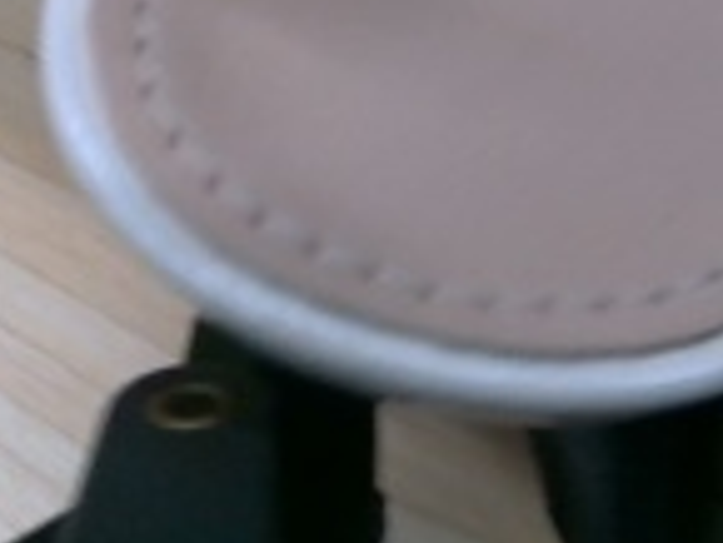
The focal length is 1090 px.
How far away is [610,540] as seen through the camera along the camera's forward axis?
0.078 metres

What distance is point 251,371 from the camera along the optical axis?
78 millimetres

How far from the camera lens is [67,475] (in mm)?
131

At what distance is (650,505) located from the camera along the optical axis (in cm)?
7.8

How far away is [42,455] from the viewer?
0.132 meters

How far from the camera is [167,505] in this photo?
0.212ft

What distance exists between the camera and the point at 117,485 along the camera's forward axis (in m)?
0.066

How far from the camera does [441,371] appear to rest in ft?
0.235
